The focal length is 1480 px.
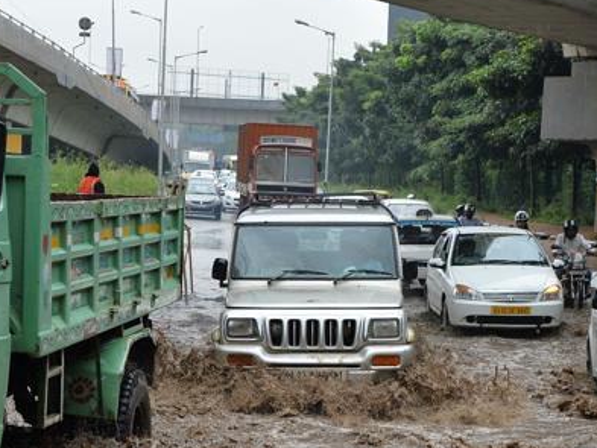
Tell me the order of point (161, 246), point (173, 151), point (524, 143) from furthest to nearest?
point (173, 151)
point (524, 143)
point (161, 246)

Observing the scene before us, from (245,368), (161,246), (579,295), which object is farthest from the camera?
(579,295)

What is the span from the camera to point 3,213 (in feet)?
22.5

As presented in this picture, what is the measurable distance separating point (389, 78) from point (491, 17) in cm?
5122

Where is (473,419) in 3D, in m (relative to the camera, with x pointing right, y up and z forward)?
(1.51, -1.70, 12.77)

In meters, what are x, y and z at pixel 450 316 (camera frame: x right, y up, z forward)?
(2.03, -1.24, 19.83)

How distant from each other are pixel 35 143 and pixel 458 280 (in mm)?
13069

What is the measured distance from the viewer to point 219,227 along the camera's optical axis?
52.6 m

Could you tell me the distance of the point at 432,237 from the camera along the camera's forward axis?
27.6 metres

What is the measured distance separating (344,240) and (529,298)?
19.1 ft

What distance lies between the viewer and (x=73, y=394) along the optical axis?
8.90 m

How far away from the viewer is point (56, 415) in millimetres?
7907

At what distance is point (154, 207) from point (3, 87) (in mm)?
1603

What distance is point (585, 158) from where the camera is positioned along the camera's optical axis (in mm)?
51915

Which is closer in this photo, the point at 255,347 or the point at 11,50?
the point at 255,347

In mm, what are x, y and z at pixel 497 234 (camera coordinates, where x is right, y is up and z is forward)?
(2856, -156, 21323)

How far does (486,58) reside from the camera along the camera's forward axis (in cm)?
5472

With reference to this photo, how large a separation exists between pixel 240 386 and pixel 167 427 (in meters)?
1.44

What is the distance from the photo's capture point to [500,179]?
62.9 m

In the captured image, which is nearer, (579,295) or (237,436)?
(237,436)

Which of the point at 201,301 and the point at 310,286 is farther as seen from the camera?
the point at 201,301

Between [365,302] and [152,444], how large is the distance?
13.4 feet

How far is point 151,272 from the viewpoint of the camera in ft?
34.0
